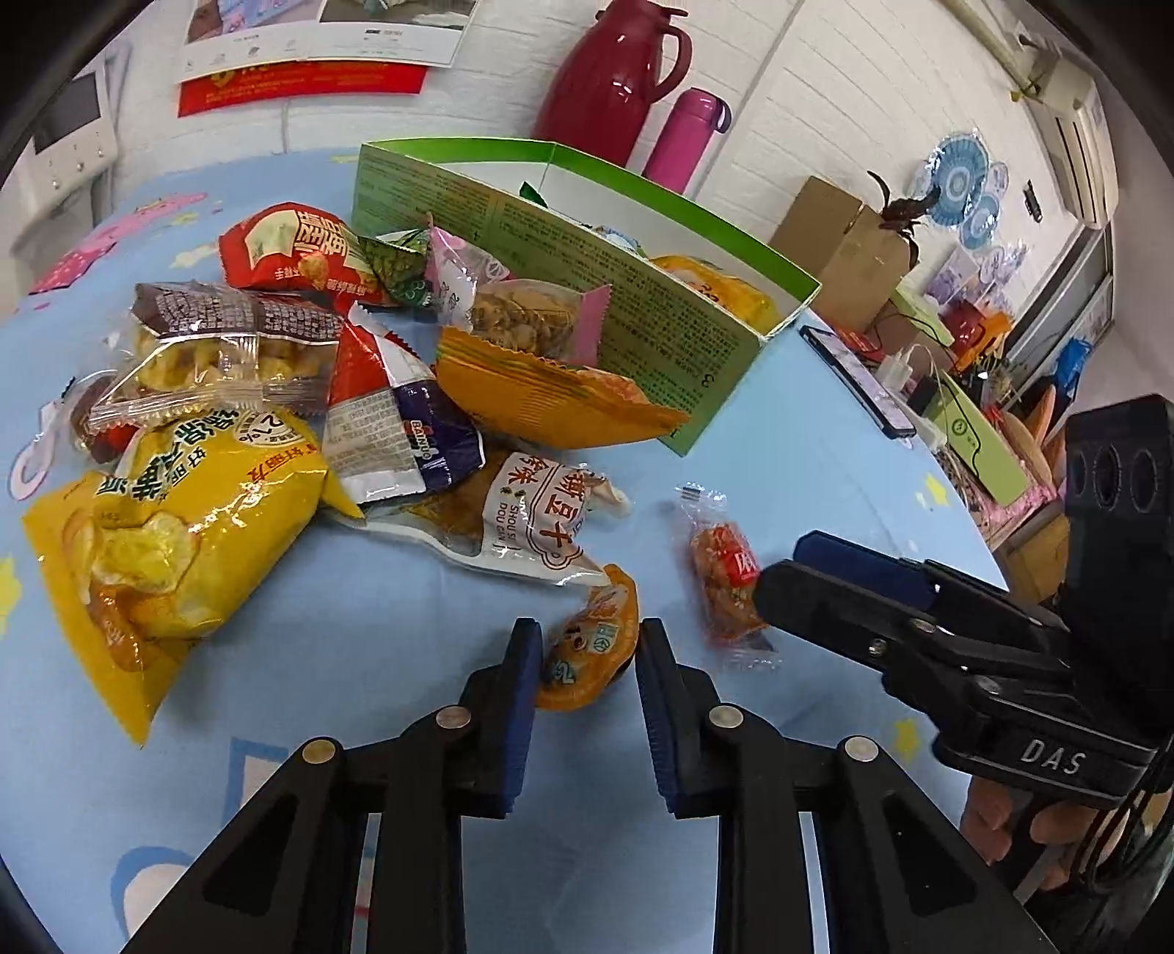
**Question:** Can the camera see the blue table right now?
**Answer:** Yes.

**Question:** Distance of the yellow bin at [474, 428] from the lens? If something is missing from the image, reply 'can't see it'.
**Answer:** can't see it

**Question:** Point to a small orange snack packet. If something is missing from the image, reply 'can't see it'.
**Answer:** [588, 646]

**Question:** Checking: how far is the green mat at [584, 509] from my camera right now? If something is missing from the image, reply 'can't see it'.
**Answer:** can't see it

